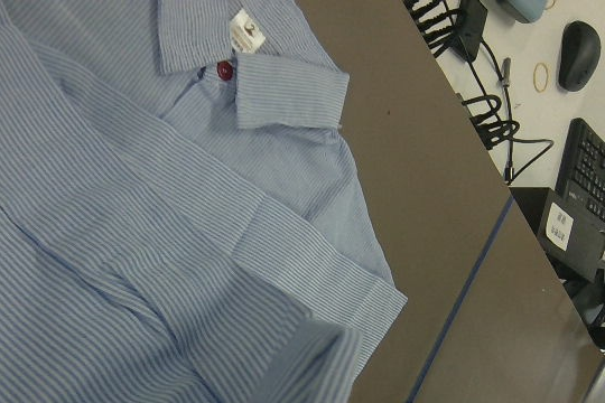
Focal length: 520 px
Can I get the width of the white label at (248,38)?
25 millimeters

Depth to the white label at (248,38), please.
348 millimeters

